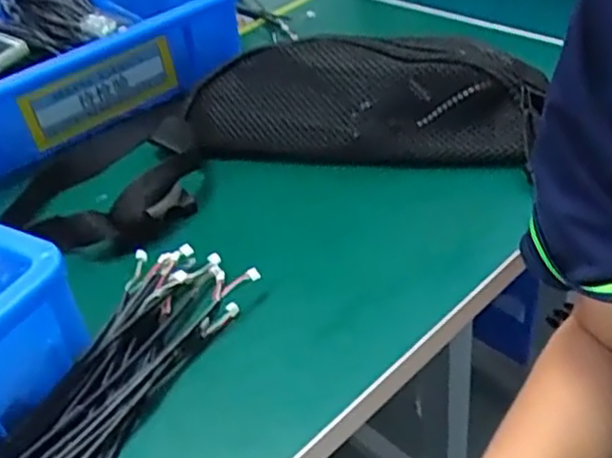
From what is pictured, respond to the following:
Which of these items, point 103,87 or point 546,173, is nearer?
point 546,173

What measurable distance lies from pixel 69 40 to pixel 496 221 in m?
0.56

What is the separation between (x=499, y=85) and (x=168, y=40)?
0.29 metres

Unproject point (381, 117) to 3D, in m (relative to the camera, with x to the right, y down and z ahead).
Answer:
(0.052, -0.077, 0.476)

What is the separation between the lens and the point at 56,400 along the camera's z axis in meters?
0.35

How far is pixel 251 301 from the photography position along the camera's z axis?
39.8cm

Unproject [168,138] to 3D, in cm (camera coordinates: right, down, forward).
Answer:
(-10.4, -6.9, 52.4)

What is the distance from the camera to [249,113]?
0.51 m

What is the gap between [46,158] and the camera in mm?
538

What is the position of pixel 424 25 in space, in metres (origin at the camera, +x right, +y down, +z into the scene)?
(0.134, -0.231, 0.779)

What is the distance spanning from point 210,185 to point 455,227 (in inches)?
7.07

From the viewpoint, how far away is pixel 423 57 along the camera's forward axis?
18.64 inches

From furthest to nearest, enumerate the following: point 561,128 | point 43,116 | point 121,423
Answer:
1. point 43,116
2. point 121,423
3. point 561,128

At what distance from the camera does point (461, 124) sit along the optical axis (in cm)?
46.8

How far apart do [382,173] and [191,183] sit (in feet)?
0.45

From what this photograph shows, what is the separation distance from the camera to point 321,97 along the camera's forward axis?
487 mm

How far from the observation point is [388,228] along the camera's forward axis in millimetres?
442

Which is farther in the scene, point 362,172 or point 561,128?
point 362,172

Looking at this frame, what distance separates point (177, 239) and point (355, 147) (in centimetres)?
13.9

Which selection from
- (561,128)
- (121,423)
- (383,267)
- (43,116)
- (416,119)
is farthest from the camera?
(43,116)

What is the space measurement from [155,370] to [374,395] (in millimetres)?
113

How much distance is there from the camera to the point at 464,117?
468 mm
